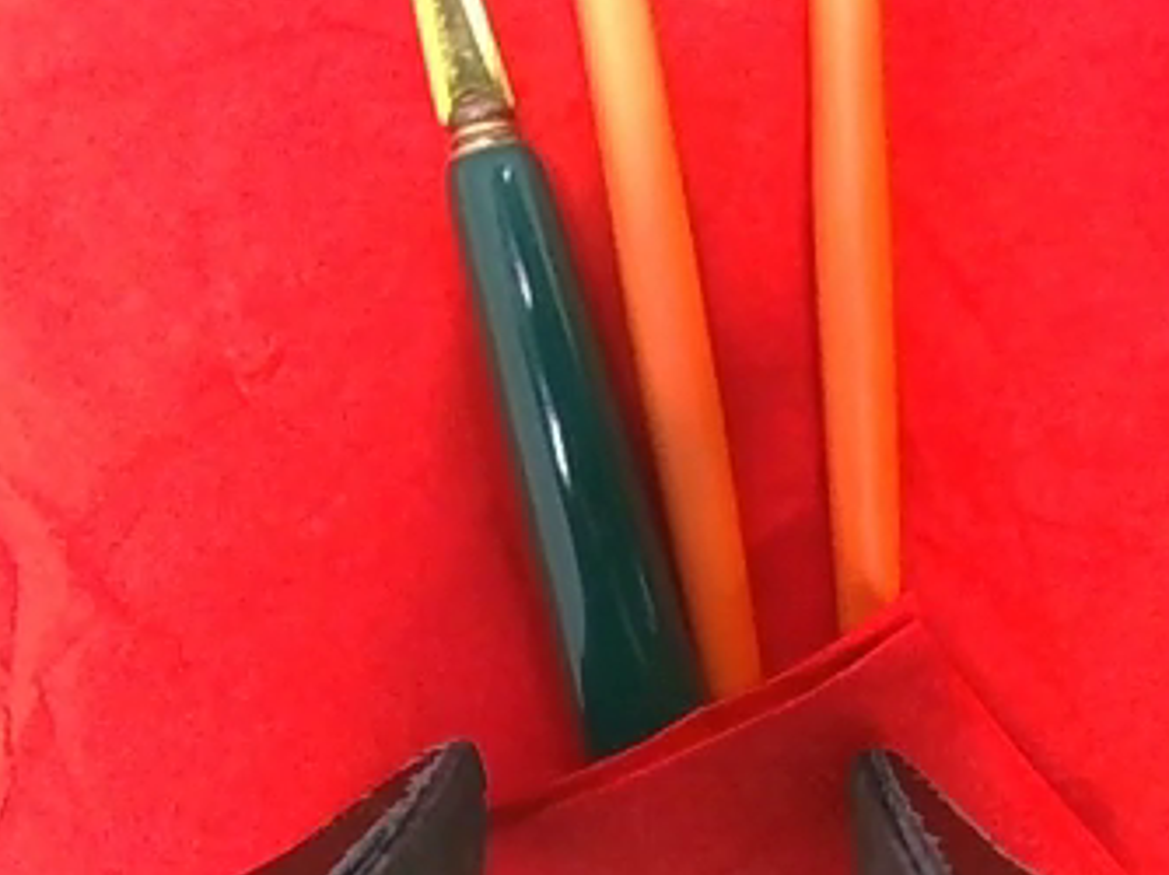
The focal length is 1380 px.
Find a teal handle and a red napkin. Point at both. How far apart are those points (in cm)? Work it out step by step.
Teal handle: pixel (621, 617), depth ~ 14.9 cm
Red napkin: pixel (61, 498), depth ~ 14.5 cm
Offset in the image plane ~ 6.1 cm
Depth offset = 14.9 - 14.5 = 0.4 cm
Straight-line distance = sqrt(offset in the image plane**2 + depth offset**2) = sqrt(6.1**2 + 0.4**2) = 6.1 cm
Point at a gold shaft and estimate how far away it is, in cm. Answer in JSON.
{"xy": [470, 92], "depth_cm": 14.1}
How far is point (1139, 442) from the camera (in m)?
0.165
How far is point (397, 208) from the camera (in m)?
0.146
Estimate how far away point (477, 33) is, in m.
0.141
